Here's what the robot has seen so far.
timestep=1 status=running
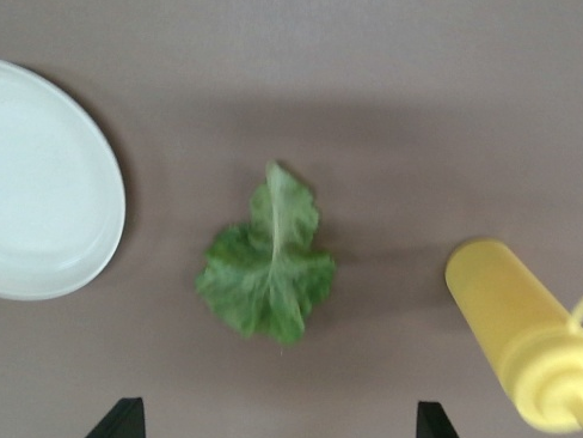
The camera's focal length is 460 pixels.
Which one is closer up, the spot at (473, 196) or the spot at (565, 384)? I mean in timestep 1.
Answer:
spot at (565, 384)
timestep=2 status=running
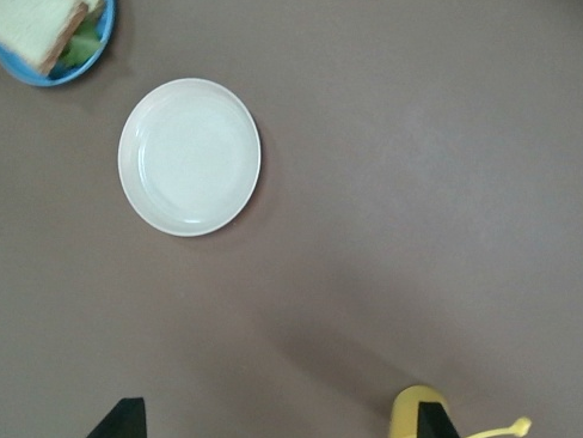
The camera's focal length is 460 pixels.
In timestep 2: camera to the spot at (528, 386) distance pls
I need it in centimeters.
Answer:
50.7
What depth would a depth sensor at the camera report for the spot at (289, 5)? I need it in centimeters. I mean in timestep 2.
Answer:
59.1
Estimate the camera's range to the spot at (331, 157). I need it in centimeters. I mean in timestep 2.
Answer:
57.3
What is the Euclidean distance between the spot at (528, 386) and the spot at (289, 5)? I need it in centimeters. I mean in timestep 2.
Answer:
54.2
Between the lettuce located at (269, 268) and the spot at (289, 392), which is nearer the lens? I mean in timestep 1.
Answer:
lettuce located at (269, 268)
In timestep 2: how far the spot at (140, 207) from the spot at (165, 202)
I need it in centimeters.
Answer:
3.3
